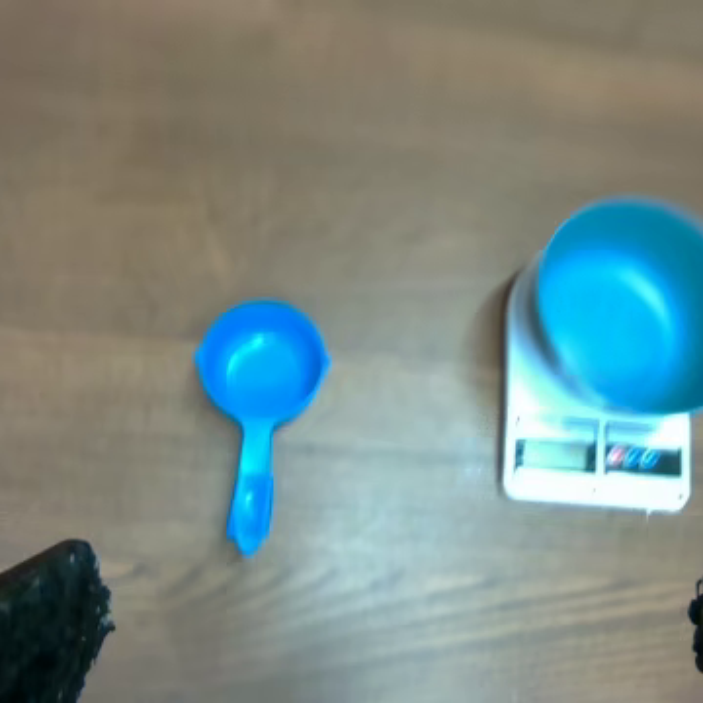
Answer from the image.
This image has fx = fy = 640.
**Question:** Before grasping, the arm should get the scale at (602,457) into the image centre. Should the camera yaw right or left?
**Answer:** Right.

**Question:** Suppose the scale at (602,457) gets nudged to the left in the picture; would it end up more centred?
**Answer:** Yes.

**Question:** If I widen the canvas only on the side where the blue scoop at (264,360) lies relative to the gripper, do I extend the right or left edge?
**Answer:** Left.

